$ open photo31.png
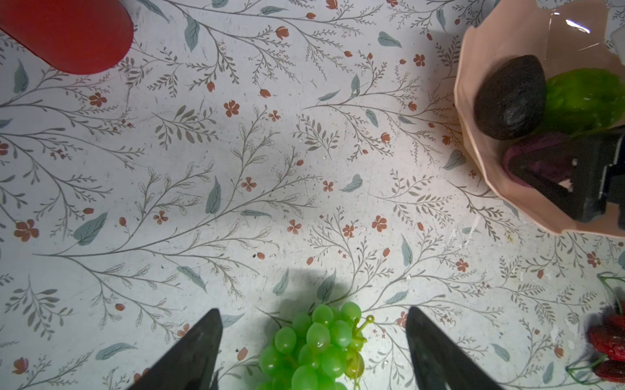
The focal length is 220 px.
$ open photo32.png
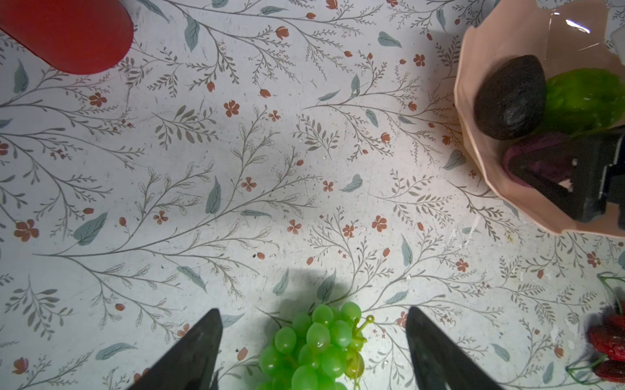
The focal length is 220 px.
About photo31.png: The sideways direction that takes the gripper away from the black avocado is left.
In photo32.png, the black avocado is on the right.
